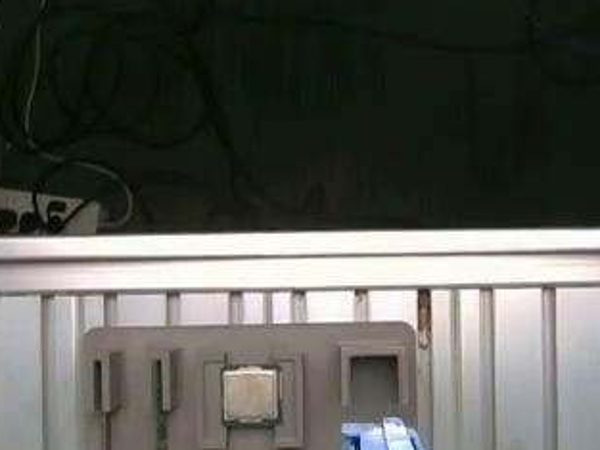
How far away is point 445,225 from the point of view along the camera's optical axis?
1311 mm

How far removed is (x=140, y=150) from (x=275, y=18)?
0.33 metres

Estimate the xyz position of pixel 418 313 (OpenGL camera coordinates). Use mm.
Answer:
(76, -57, -481)

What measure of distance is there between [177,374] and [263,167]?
0.89 meters

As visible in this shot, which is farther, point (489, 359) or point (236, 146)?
point (236, 146)

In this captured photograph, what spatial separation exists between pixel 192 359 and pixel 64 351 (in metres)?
0.09

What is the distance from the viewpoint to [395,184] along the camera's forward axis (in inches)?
52.01

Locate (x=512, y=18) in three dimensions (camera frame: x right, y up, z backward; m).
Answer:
(0.372, 0.360, -1.336)

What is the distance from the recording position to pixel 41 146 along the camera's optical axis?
1372mm

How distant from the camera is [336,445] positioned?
1.511 ft

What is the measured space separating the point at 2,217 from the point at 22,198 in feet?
0.15

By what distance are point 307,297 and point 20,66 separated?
1083mm

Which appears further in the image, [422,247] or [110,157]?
[110,157]

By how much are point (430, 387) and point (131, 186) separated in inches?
38.14

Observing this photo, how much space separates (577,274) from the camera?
1.549 ft

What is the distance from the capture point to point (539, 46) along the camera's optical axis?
4.361ft

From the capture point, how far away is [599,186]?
130.3 centimetres

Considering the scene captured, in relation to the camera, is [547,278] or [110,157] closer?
[547,278]

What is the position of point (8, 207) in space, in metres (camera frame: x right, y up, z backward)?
(-0.495, 0.027, -1.337)

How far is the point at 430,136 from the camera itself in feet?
4.35

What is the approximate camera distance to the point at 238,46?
136.1cm
